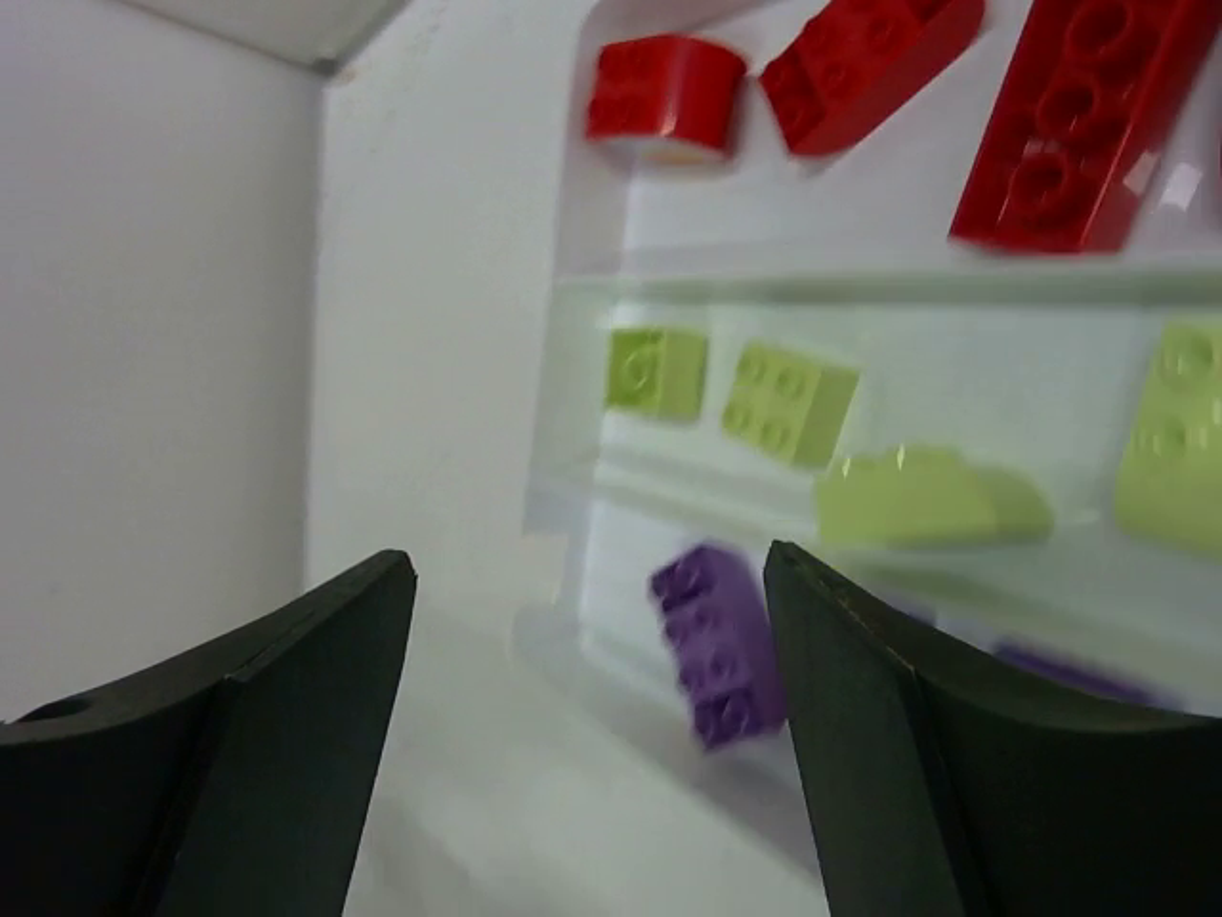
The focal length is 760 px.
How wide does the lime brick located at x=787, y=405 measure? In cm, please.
3.7 centimetres
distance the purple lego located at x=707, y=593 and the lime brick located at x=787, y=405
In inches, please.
2.7 inches
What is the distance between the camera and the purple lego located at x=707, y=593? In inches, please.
10.1 inches
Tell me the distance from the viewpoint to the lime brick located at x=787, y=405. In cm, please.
23.3 centimetres
